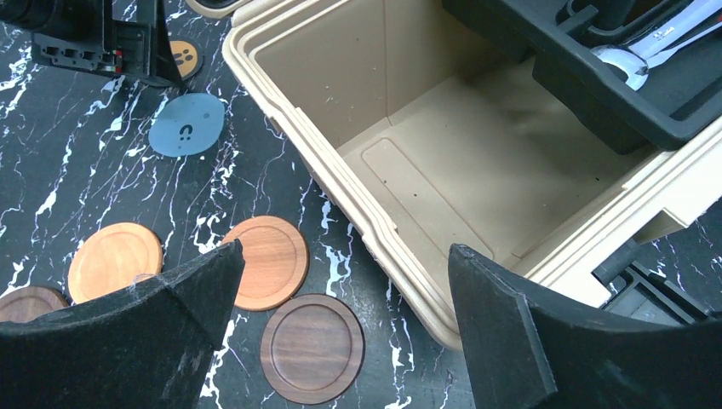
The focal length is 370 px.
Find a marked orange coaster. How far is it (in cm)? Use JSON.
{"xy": [272, 239], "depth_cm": 35.2}
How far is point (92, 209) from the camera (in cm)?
38.4
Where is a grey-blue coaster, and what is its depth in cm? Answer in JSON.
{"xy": [186, 129], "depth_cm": 41.5}
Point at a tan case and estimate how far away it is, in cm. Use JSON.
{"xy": [452, 158], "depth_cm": 37.5}
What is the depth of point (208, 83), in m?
0.438
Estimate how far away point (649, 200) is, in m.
0.171
